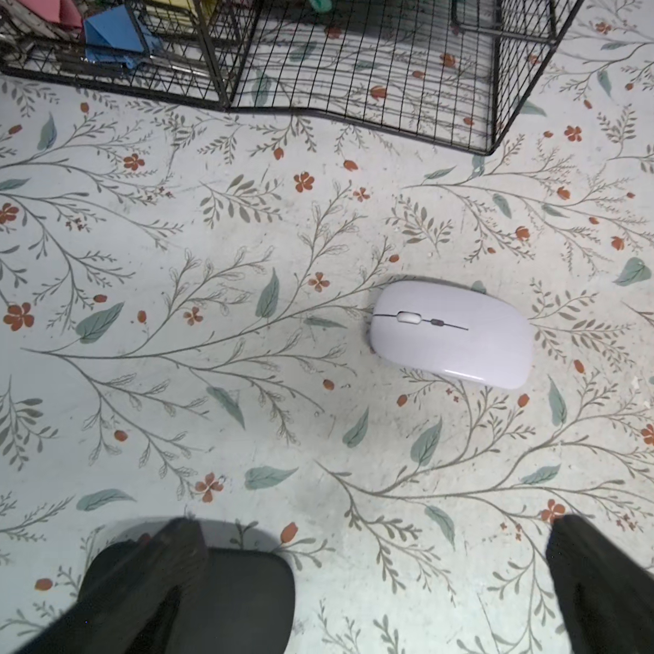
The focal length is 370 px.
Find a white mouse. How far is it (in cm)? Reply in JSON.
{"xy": [446, 330], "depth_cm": 23.2}
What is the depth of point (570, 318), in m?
0.269
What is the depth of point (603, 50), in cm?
34.9
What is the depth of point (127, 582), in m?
0.071
